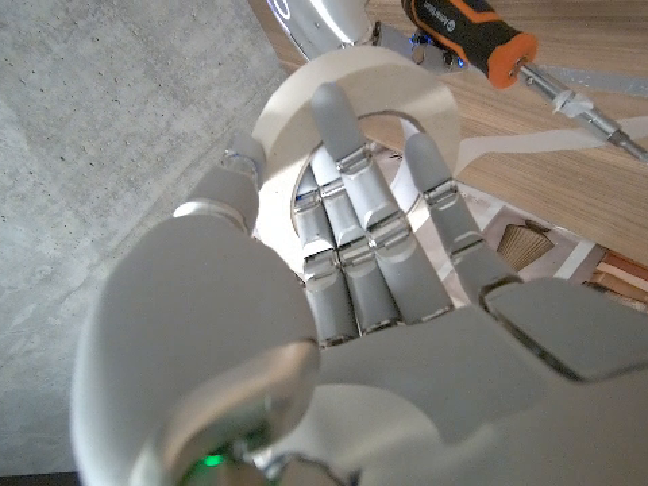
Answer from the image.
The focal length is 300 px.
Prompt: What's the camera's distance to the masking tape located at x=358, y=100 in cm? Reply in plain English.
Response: Roughly 13.2 centimeters from the viewpoint.

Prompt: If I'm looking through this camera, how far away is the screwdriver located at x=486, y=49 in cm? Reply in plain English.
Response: Roughly 22.2 centimeters from the viewpoint.

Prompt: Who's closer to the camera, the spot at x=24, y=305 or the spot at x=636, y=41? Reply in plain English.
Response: The spot at x=636, y=41 is closer.

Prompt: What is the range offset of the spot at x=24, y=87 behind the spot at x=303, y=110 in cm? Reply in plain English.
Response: Close to 49.8 centimeters.

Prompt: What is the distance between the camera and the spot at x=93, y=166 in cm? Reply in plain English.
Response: Maybe 75.1 centimeters.

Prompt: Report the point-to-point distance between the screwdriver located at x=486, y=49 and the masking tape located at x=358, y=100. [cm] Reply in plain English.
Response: My estimate is 15.5 centimeters.

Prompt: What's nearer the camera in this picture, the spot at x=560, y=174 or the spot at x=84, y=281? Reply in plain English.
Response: The spot at x=560, y=174, it seems.

